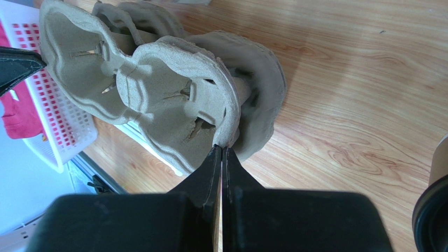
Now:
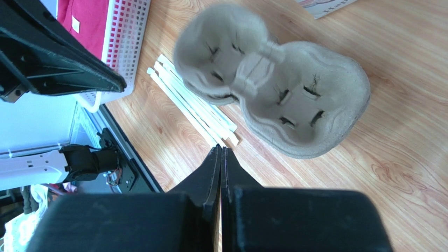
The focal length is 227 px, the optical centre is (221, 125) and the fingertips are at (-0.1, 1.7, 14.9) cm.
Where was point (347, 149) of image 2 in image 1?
[297, 141]
